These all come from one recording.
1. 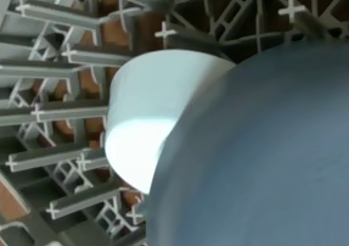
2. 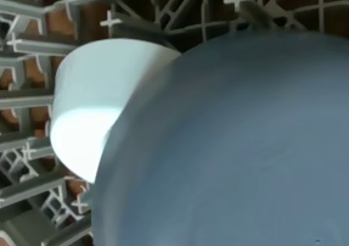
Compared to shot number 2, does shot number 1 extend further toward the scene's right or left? left
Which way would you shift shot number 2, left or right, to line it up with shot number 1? right
